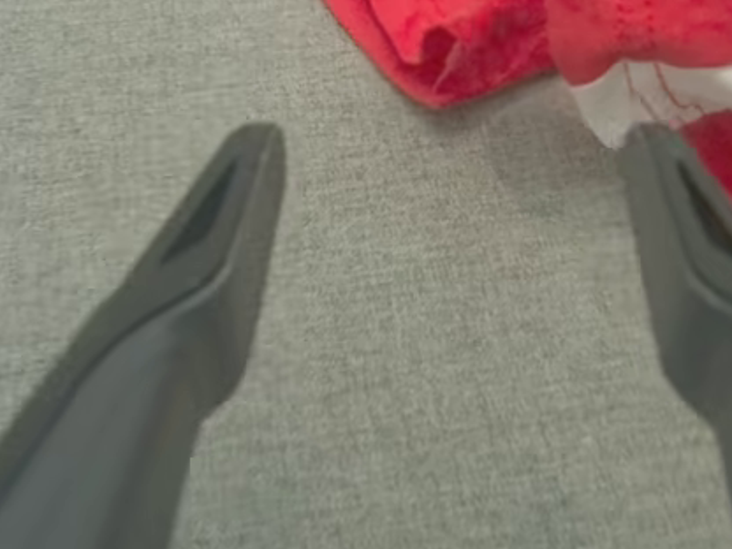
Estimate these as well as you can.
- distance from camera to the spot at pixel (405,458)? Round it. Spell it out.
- six inches
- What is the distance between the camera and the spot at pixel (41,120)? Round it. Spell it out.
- eight inches
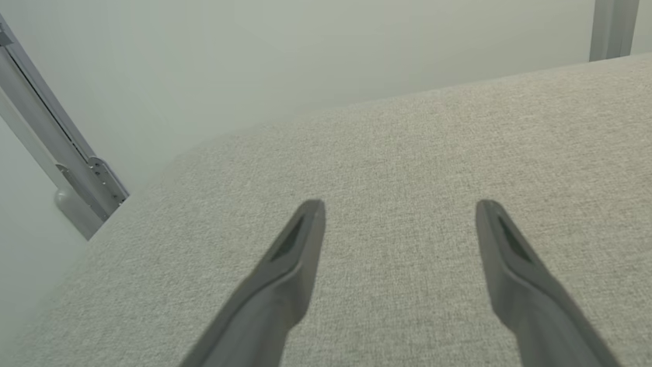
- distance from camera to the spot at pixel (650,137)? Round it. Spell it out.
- eight inches
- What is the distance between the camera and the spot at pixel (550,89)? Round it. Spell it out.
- twelve inches
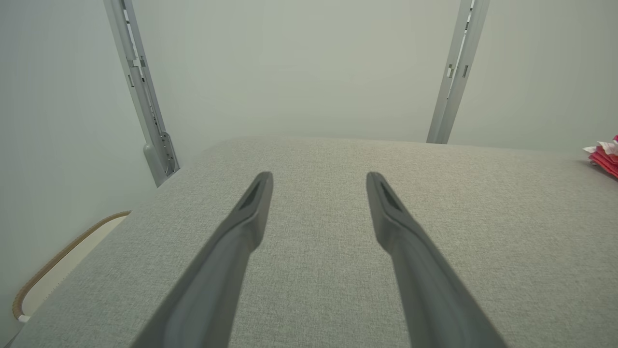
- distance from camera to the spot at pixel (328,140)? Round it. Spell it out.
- twenty inches
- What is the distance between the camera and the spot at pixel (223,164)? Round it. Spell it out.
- seventeen inches
